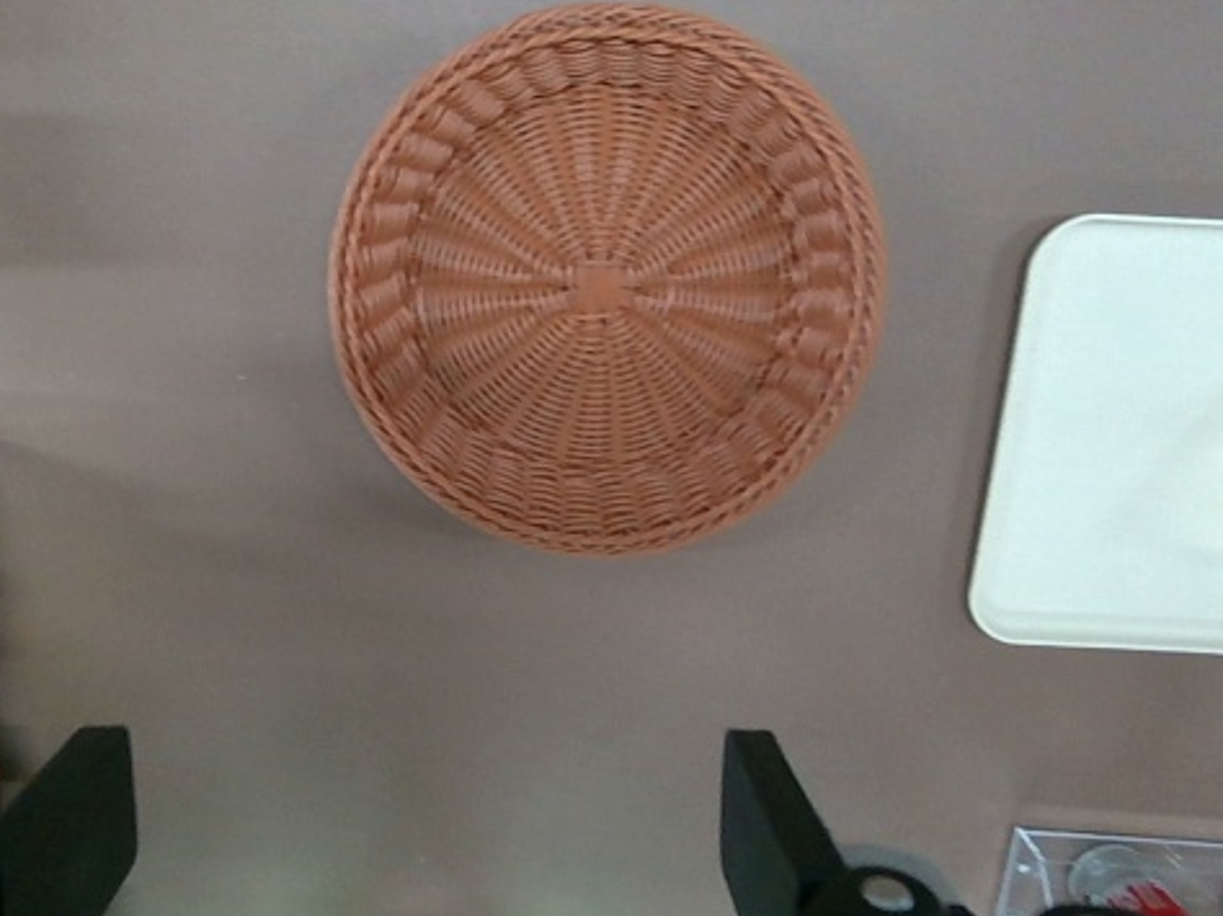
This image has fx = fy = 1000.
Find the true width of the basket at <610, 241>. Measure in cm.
Looks like 29.0 cm.
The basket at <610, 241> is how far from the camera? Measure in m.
I'd estimate 0.565 m.
